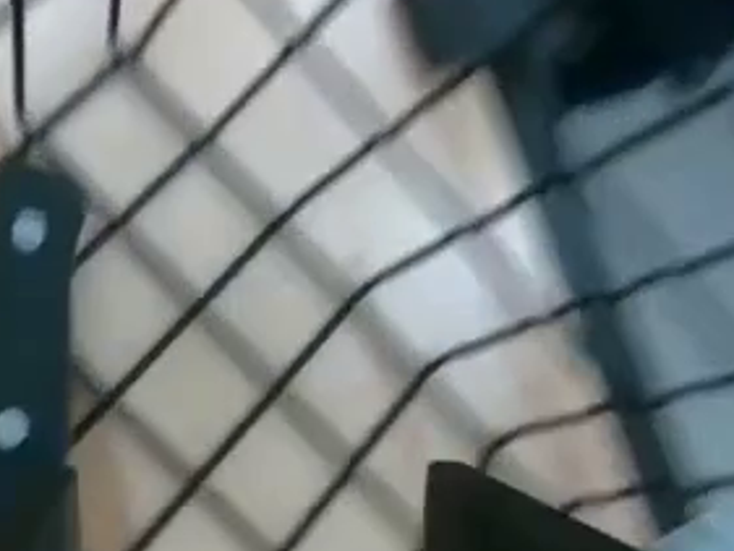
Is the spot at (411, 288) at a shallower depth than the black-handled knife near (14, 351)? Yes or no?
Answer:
No
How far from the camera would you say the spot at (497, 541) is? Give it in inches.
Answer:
3.5 inches
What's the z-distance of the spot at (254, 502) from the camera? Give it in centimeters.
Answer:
18.3 centimeters
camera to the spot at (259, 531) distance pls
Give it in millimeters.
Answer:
182 millimeters
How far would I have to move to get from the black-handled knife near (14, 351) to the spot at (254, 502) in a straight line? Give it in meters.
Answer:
0.067 meters
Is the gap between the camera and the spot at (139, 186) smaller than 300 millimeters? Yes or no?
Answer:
Yes
